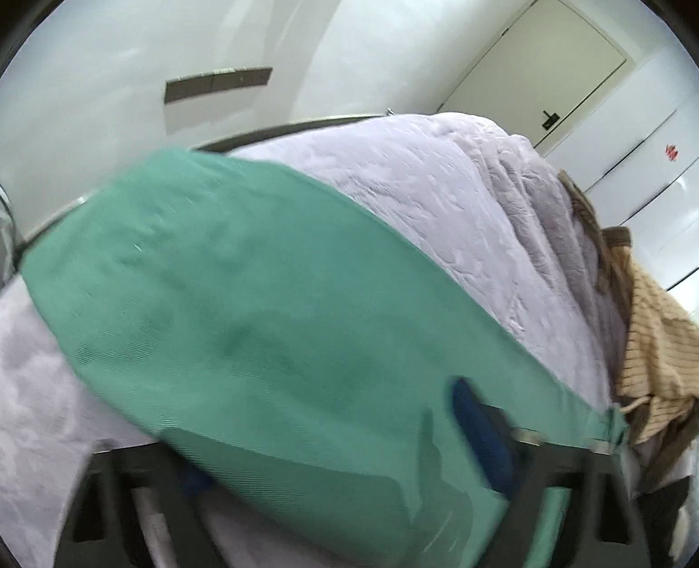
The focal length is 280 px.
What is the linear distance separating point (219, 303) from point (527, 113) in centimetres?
248.6

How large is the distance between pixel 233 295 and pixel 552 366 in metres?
0.30

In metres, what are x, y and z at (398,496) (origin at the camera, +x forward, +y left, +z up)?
(0.097, -0.022, -0.094)

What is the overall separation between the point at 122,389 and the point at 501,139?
62.0 cm

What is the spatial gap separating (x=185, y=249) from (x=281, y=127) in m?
1.19

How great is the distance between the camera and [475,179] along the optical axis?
0.33m

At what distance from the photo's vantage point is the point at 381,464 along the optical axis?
0.335ft

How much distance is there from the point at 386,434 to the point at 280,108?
3.957 feet

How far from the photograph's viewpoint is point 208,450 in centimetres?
7.3

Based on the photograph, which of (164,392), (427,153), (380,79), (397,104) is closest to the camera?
(164,392)

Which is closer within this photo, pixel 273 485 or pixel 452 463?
pixel 273 485

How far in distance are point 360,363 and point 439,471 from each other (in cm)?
7.3

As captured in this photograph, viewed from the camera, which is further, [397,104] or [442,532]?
[397,104]

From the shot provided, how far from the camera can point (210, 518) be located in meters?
0.07

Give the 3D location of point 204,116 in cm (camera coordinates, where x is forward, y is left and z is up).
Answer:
(73.2, 48.6, 57.8)

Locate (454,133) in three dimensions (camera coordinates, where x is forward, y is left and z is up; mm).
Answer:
(416, -181, 266)

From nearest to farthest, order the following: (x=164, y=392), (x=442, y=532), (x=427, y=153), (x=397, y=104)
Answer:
(x=164, y=392) < (x=442, y=532) < (x=427, y=153) < (x=397, y=104)

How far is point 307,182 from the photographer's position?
0.16 meters

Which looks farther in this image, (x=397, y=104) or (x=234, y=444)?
(x=397, y=104)

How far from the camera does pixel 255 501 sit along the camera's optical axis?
74 mm

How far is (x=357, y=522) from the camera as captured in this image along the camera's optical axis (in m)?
0.08

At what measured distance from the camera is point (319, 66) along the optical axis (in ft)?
2.91

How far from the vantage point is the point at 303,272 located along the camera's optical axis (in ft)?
0.42
